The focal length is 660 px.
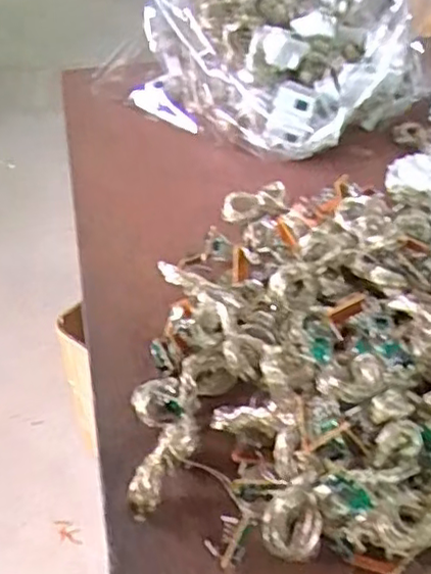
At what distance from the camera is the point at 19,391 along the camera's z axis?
122.7 centimetres

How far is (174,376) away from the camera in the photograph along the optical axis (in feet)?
1.070

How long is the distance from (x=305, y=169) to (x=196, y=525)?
0.281 meters

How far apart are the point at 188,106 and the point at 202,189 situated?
89 millimetres

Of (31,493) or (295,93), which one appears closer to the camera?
(295,93)

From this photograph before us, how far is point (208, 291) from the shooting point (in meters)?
0.356

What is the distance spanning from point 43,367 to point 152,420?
3.227ft

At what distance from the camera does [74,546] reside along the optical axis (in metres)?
1.029

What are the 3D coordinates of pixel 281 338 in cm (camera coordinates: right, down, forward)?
(3.4, 2.6, 33.8)

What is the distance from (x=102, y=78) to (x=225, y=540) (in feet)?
1.394

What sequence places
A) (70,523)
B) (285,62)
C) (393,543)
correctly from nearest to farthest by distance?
(393,543) → (285,62) → (70,523)

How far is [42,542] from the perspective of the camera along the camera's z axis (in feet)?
3.388

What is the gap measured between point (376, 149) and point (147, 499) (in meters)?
0.331

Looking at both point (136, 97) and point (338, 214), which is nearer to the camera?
point (338, 214)

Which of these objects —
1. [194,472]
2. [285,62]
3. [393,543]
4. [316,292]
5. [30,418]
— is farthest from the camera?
[30,418]

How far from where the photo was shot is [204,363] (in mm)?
324

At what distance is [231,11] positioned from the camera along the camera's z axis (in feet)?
1.480

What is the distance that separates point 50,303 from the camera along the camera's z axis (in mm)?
1343

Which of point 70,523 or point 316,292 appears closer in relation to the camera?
point 316,292

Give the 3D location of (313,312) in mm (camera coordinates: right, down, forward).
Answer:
(50, 13, 338)

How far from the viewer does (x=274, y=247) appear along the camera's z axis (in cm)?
36.1

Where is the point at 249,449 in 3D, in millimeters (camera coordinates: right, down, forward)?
(15, 72, 292)

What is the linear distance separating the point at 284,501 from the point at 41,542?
87.7 cm
